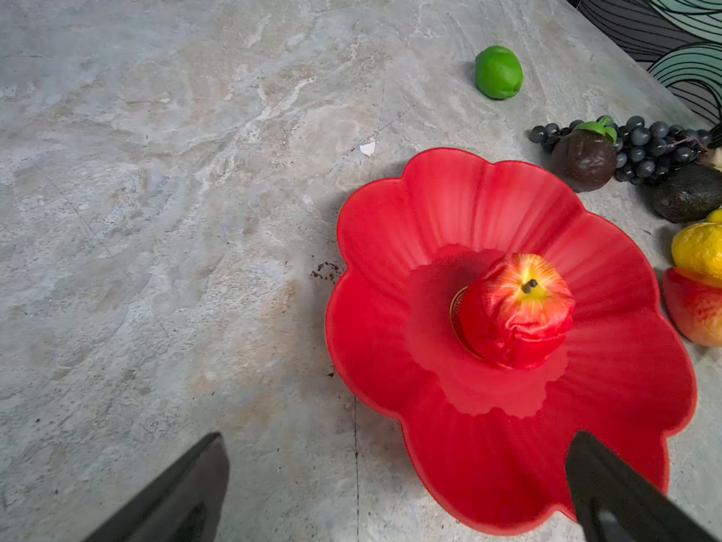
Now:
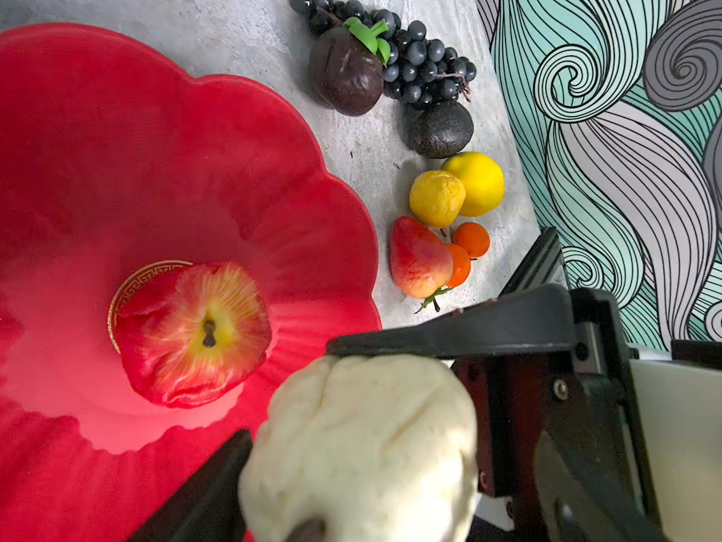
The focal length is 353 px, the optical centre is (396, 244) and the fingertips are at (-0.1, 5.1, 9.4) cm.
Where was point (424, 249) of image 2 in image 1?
[710, 286]
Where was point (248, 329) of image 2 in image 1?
[555, 290]
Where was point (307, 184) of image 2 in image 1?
[574, 223]
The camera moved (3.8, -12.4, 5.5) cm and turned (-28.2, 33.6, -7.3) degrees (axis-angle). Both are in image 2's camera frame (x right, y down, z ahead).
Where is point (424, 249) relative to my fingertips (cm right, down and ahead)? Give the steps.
Same point in image 1: (710, 286)
Lens distortion: small
Without the rotation = (710, 286) rotated by (28.2, -33.6, 7.3) degrees = (454, 134)
Disparity in y = 134 - 249 = -115 px
Pixels from centre = 134 - 244 = -110 px
Depth = (focal length * move down - pixels from centre * move ahead) / disparity = (353 * (-12.4) - (-110) * 5.5) / (-115) = (-4377.2 - (-605)) / (-115) = -3772.2 / (-115) = 32.8 cm
Right of the camera = (x - centre x) * depth / focal length = (424 - 396) * 32.8 / 353 = 2.6 cm
Down from the camera = (y - centre y) * depth / focal length = (249 - 244) * 32.8 / 353 = 0.5 cm
From the fingertips = (right, down, depth) - fingertips = (2.6, 0.5, 32.8) - (-0.1, 5.1, 9.4) = (2.7, -4.6, 23.4) cm
Would the fingertips close on that exact spot? no
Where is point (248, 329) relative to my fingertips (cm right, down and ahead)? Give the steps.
Same point in image 1: (555, 290)
Lens distortion: small
Without the rotation = (555, 290) rotated by (28.2, -33.6, 7.3) degrees = (341, 115)
Disparity in y = 115 - 329 = -214 px
Pixels from centre = 115 - 244 = -129 px
Depth = (focal length * move down - pixels from centre * move ahead) / disparity = (353 * (-12.4) - (-129) * 5.5) / (-214) = (-4377.2 - (-709.5)) / (-214) = -3667.7 / (-214) = 17.1 cm
Right of the camera ≈ -7.2 cm
Down from the camera ≈ 3.9 cm
From the fingertips = (right, down, depth) - fingertips = (-7.2, 3.9, 17.1) - (-0.1, 5.1, 9.4) = (-7.1, -1.2, 7.7) cm
Would the fingertips close on that exact spot? no
